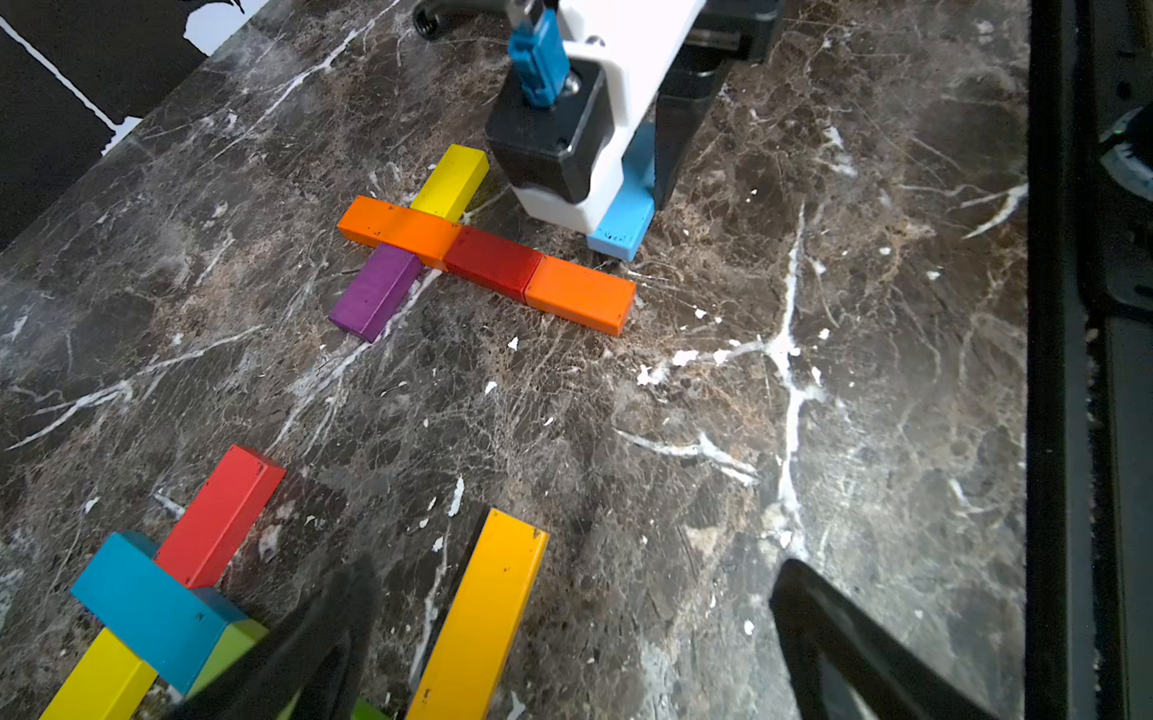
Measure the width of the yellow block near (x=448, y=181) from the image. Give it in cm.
3.4 centimeters

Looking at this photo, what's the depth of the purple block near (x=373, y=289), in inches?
10.0 inches

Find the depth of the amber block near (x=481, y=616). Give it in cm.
17.6 centimeters

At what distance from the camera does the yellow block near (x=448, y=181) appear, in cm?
28.5 centimeters

